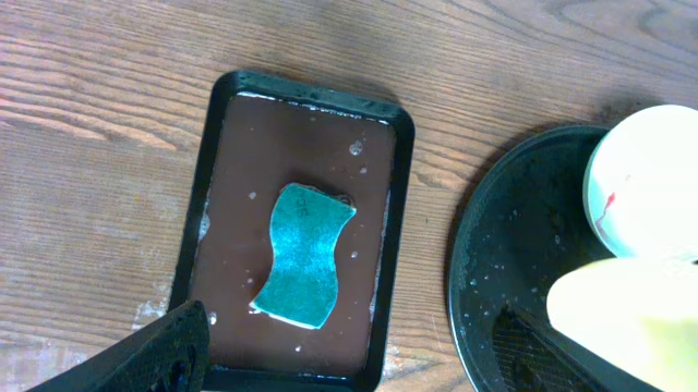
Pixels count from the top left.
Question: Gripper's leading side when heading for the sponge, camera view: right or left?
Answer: left

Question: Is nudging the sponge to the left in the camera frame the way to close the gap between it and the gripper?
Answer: no

